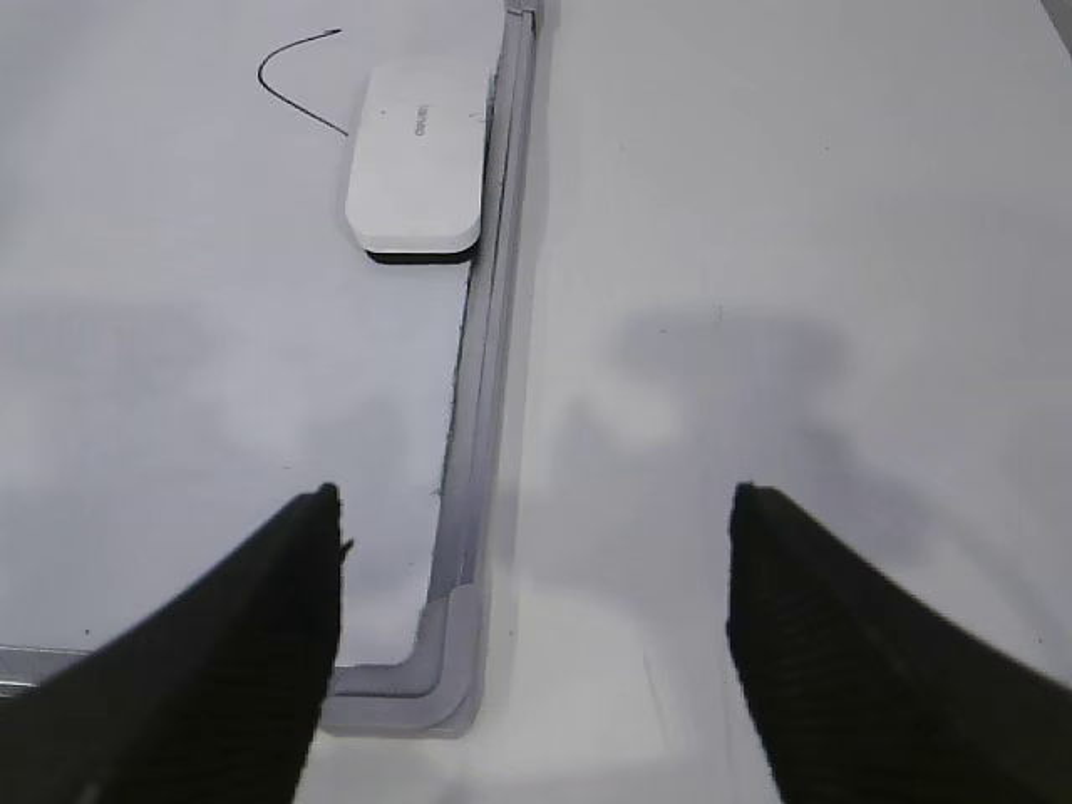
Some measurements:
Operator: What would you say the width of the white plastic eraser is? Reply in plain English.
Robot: The white plastic eraser is roughly 6 centimetres across.
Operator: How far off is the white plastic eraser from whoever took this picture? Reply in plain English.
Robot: The distance from the camera to the white plastic eraser is 37 centimetres.
